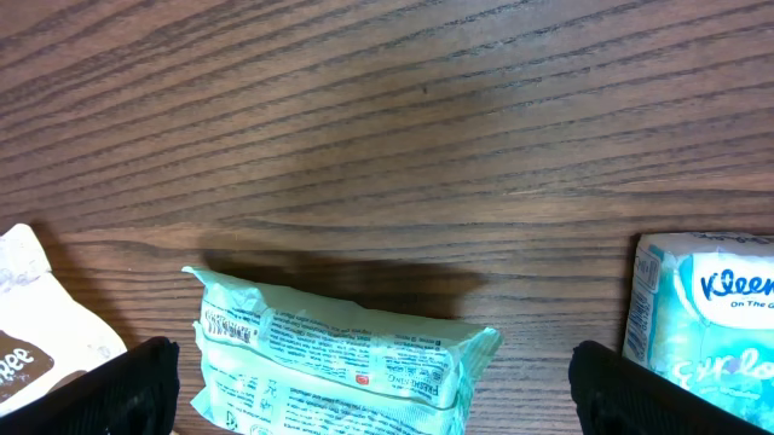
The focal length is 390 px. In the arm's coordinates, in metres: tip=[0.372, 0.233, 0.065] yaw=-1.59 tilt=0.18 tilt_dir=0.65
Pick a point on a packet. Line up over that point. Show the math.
Packet: at (321, 366)
Going straight down, the gripper lands at: (403, 252)
Error right in the picture ≈ -0.028 m
Error up in the picture ≈ -0.039 m
Picture right, in the arm's axes = (cos(yaw), sin(yaw)) = (cos(-1.59), sin(-1.59)) = (-0.019, -1.000)
Picture up, in the arm's axes = (-sin(yaw), cos(yaw)) = (1.000, -0.019)
Move = error right × picture right + error up × picture up = -0.028 × (-0.019, -1.000) + (-0.039) × (1.000, -0.019) = (-0.038, 0.029) m
Target = tip + move = (0.372, 0.233) + (-0.038, 0.029) = (0.334, 0.262) m
Length of the move = √((-0.038)² + 0.029²) = 0.048 m
Lined up before moving (within 0.02 m)? 0.048 ≥ 0.02, so no
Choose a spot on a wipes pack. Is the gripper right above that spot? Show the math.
Wipes pack: at (699, 325)
Going straight down, the gripper lands at: (403, 252)
Error right in the picture ≈ 0.098 m
Error up in the picture ≈ -0.009 m
Picture right, in the arm's axes = (cos(yaw), sin(yaw)) = (cos(-1.59), sin(-1.59)) = (-0.019, -1.000)
Picture up, in the arm's axes = (-sin(yaw), cos(yaw)) = (1.000, -0.019)
Move = error right × picture right + error up × picture up = 0.098 × (-0.019, -1.000) + (-0.009) × (1.000, -0.019) = (-0.011, -0.098) m
Target = tip + move = (0.372, 0.233) + (-0.011, -0.098) = (0.361, 0.135) m
Length of the move = √((-0.011)² + (-0.098)²) = 0.099 m
Lined up (within 0.02 m)? 0.099 ≥ 0.02, so no
